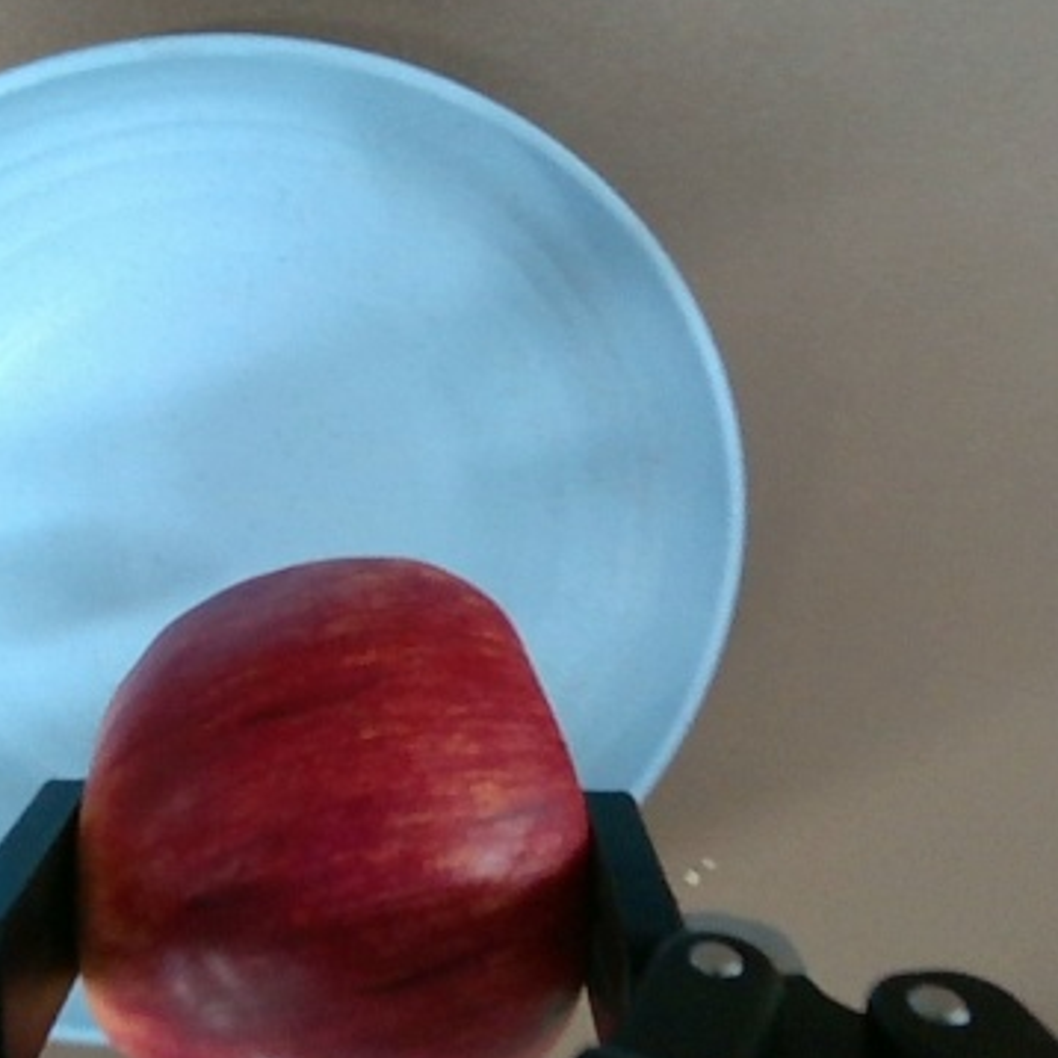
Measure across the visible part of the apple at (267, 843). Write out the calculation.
True size: about 6.1 cm
Edges: (81, 843), (586, 843)
Apparent size = 586 - 81 = 505 px
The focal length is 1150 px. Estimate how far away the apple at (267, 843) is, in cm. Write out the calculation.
Depth = focal length * true size / apparent size = 1150 * 6.1 / 505 = 13.9 cm
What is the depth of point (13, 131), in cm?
18.0
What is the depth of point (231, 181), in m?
0.197
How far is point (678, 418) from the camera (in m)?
0.225
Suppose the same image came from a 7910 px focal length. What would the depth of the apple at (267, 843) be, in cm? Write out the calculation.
Depth = focal length * true size / apparent size = 7910 * 6.1 / 505 = 95.5 cm
